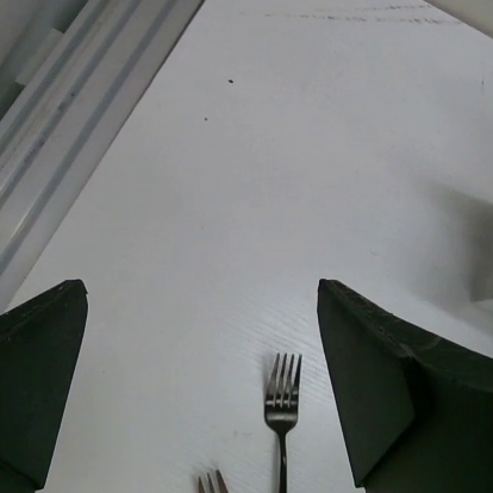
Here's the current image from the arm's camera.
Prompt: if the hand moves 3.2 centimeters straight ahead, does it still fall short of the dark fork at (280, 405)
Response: Yes.

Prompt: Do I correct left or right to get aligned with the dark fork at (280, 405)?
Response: Right.

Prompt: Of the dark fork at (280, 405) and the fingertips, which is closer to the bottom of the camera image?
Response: The dark fork at (280, 405).

